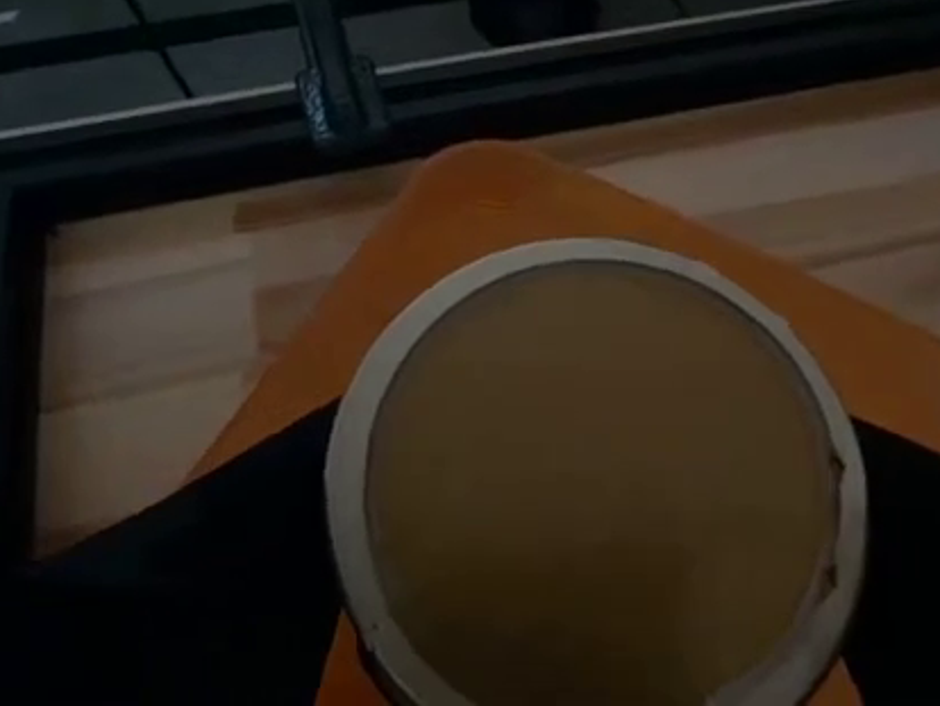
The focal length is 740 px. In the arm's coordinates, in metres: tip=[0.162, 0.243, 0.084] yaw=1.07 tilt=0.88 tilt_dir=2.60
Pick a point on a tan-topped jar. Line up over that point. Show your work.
Tan-topped jar: at (596, 466)
Going straight down, the gripper lands at: (574, 432)
Error right in the image ≈ -0.001 m
Error up in the image ≈ -0.014 m
Image right, in the arm's axes = (cos(yaw), sin(yaw)) = (cos(1.07), sin(1.07)) = (0.480, 0.877)
Image up, in the arm's axes = (-sin(yaw), cos(yaw)) = (-0.877, 0.480)
Move = error right × image right + error up × image up = -0.001 × (0.480, 0.877) + (-0.014) × (-0.877, 0.480) = (0.012, -0.008) m
Goal = tip + move = (0.162, 0.243) + (0.012, -0.008) = (0.174, 0.235) m
Length of the move = √(0.012² + (-0.008)²) = 0.014 m
Lined up already (within 0.02 m)? 0.014 < 0.02, so yes
